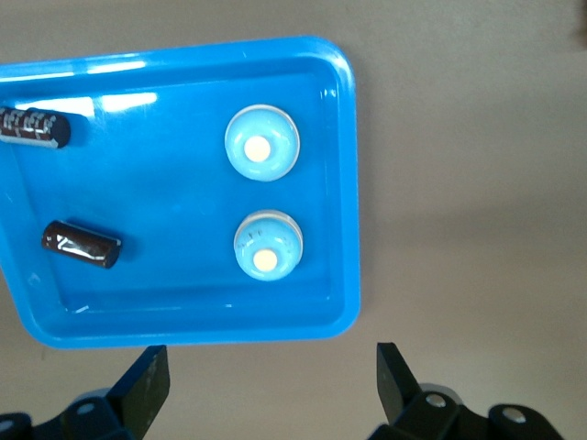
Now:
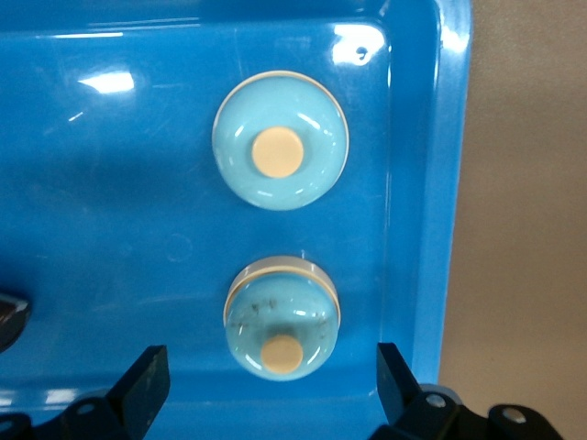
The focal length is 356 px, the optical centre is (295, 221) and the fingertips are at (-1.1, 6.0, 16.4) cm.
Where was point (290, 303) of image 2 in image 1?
[270, 233]
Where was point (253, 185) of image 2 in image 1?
[247, 166]
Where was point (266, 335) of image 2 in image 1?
[256, 250]
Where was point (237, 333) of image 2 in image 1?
[241, 250]
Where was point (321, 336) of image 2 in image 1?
[288, 251]
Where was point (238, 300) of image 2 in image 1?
[242, 232]
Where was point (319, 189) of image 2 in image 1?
[283, 168]
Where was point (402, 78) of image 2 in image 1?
[326, 106]
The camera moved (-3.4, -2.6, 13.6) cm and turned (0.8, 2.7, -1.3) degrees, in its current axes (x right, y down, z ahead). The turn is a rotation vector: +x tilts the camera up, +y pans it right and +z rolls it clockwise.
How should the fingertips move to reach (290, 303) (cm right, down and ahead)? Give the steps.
In image 1: (270, 233)
Lens distortion: small
Without the rotation = (270, 233) rotated by (-0.8, -2.7, 1.3) degrees = (253, 237)
Shift in y = 237 − 303 = -66 px
Pixels from centre = 237 − 221 = 16 px
Depth = (focal length × move down − pixels from centre × move ahead) ÷ shift = (356 × (-2.6) − 16 × 13.6) ÷ (-66) = (-925.6 − 217.6) ÷ (-66) = -1143.2 ÷ (-66) = 17.3 cm
Right of the camera = (x − centre x) × depth ÷ focal length = (290 − 295) × 17.3 ÷ 356 = -0.2 cm
Down from the camera = (y − centre y) × depth ÷ focal length = (303 − 221) × 17.3 ÷ 356 = 4.0 cm
From the fingertips = (right, down, depth) − fingertips = (-0.2, 4.0, 17.3) − (-1.1, 6.0, 16.4) = (0.9, -2.0, 0.9) cm
Is that point where the fingertips would close? no
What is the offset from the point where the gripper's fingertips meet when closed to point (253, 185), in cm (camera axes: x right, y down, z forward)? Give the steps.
In image 1: (247, 166)
Lens distortion: small
Without the rotation = (247, 166) rotated by (-0.8, -2.7, 1.3) degrees = (231, 169)
Shift in x = 231 − 253 = -22 px
Pixels from centre = 231 − 295 = -64 px
Depth = (focal length × move right − pixels from centre × move ahead) ÷ shift = (356 × (-3.4) − (-64) × 13.6) ÷ (-22) = (-1210.4 − (-870.4)) ÷ (-22) = -340 ÷ (-22) = 15.5 cm
Right of the camera = (x − centre x) × depth ÷ focal length = (253 − 295) × 15.5 ÷ 356 = -1.8 cm
Down from the camera = (y − centre y) × depth ÷ focal length = (185 − 221) × 15.5 ÷ 356 = -1.6 cm
From the fingertips = (right, down, depth) − fingertips = (-1.8, -1.6, 15.5) − (-1.1, 6.0, 16.4) = (-0.7, -7.6, -0.9) cm
Is that point where the fingertips would close? no
